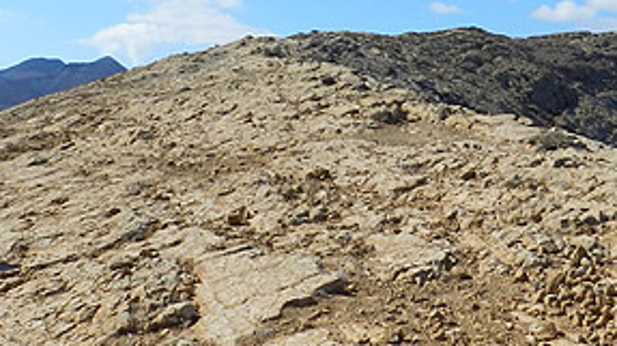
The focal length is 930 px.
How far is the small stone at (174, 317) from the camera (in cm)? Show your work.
Edges: (150, 321), (199, 315)
Physical span ≈ 32.7 cm
Apparent span = √((199 − 150)² + (321 − 315)²) = 49 px
Depth = focal length × physical span ÷ apparent span = 930 × 32.7 ÷ 49 = 620.6 cm
